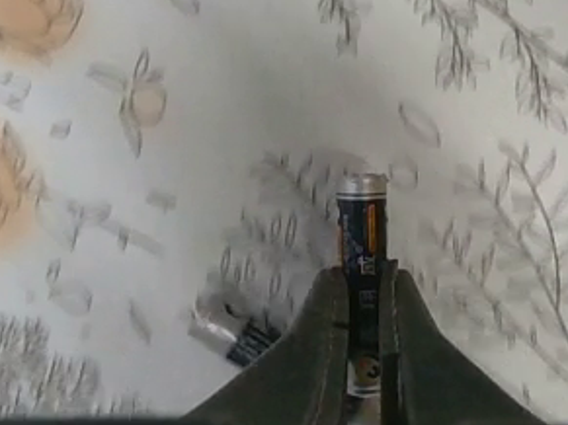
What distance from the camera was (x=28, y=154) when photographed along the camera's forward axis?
0.540 feet

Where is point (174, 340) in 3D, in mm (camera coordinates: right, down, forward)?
(-23, 27, 167)

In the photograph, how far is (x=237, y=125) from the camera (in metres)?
0.161

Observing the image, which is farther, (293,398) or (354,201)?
(354,201)

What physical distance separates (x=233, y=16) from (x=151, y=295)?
0.061 m

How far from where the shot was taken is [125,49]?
161mm

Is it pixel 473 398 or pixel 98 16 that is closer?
pixel 473 398

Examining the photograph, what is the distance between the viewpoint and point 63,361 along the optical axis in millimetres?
169

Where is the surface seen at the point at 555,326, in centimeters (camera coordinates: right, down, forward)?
(5.9, 2.5, 16.2)

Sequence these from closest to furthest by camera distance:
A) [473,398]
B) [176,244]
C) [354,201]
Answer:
[473,398], [354,201], [176,244]

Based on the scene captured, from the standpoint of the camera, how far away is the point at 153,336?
0.549 ft

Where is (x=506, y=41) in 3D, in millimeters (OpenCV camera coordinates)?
(47, -36, 156)

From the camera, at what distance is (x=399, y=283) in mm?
133

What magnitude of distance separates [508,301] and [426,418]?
0.092m

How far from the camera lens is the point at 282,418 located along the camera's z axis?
79mm

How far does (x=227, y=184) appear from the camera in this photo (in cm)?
16.3

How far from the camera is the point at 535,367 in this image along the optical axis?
16.3 centimetres

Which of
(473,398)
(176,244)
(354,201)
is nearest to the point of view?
(473,398)

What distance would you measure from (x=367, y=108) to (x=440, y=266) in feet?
0.121

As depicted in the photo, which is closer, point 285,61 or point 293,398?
point 293,398

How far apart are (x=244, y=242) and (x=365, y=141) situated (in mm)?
33
